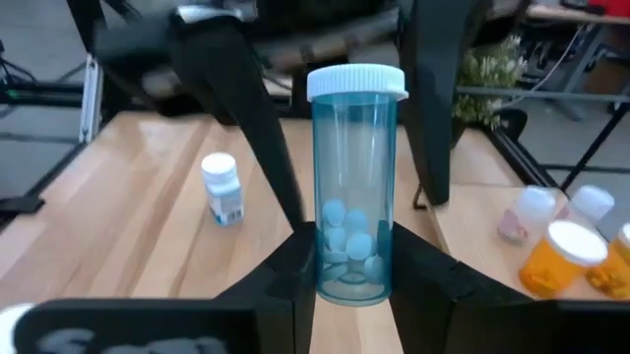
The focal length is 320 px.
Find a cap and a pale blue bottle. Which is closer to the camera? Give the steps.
Cap: at (592, 202), depth ≈ 33.6 cm
Pale blue bottle: at (355, 92), depth ≈ 8.0 cm
Comparison: 8.0 < 33.6
Closer to the camera: pale blue bottle
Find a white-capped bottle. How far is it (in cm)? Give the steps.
Location: (221, 182)
Edge pixels: (215, 153), (231, 224)
Apparent size = √((231 - 215)² + (224 - 153)²) = 73 px
True size ≈ 9.2 cm
Distance from the camera = focal length · true size / apparent size = 320 · 9.2 / 73 = 40.3 cm
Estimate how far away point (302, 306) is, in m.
0.07
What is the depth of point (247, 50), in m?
0.12
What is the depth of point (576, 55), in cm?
254.9
